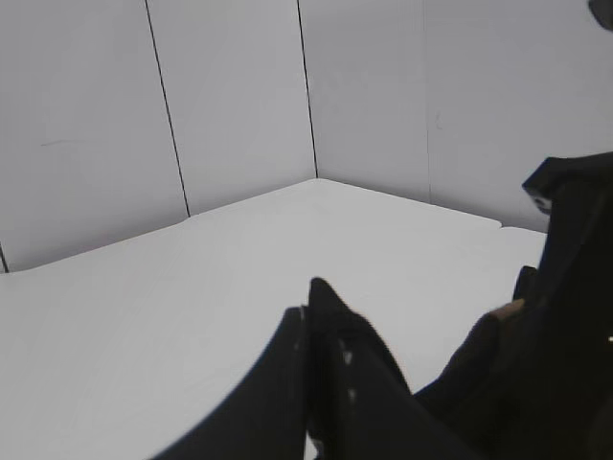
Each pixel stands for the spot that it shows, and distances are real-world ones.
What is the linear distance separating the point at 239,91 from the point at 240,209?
0.253 meters

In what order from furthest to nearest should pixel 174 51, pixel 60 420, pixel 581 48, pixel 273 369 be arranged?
pixel 174 51 → pixel 581 48 → pixel 60 420 → pixel 273 369

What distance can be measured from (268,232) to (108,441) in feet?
1.609

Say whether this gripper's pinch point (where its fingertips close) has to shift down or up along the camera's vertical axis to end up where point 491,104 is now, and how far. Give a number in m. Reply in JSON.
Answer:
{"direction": "up", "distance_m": 0.213}

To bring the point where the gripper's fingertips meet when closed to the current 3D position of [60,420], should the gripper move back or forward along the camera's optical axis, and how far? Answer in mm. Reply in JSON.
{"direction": "forward", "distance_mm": 342}

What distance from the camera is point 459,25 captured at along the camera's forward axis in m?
0.772

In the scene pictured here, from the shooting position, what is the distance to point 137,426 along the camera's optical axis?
0.439 m

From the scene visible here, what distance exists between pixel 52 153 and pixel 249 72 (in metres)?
0.419

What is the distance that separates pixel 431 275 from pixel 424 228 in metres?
0.170

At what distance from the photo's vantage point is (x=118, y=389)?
1.627ft

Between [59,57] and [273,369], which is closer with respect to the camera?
[273,369]

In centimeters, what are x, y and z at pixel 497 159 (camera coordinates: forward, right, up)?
(78.3, 31.2, 9.5)

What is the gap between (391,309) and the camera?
569mm

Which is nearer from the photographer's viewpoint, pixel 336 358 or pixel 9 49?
pixel 336 358

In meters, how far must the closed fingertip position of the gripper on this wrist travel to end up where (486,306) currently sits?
0.478

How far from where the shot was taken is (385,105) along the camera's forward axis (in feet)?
3.097

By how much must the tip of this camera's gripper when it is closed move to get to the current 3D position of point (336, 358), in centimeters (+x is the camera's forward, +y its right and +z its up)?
(-2.9, 0.3, 0.5)

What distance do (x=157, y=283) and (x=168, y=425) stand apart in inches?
12.82

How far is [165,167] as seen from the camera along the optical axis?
0.948 metres

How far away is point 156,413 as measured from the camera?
45.3cm

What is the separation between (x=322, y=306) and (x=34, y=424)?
47.4 centimetres

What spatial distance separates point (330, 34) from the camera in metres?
1.007

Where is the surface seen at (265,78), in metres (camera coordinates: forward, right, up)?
(1.036, -0.096, 0.305)

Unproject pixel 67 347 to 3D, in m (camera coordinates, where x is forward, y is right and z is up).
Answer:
(0.590, -0.301, -0.162)

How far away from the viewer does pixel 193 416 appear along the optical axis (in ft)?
1.451

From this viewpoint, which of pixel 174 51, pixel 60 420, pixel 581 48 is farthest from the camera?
pixel 174 51
